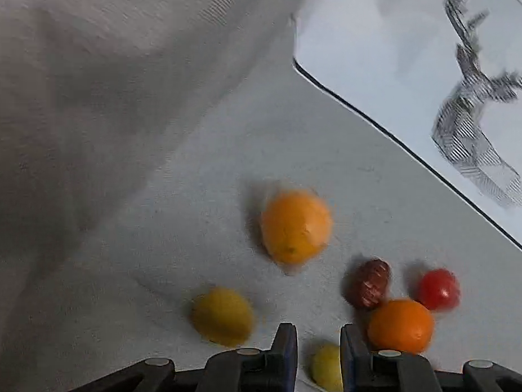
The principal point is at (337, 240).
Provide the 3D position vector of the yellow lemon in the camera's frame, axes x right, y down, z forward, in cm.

(-4.6, 3.9, 18.8)

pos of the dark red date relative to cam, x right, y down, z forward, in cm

(2.7, 3.0, 24.4)

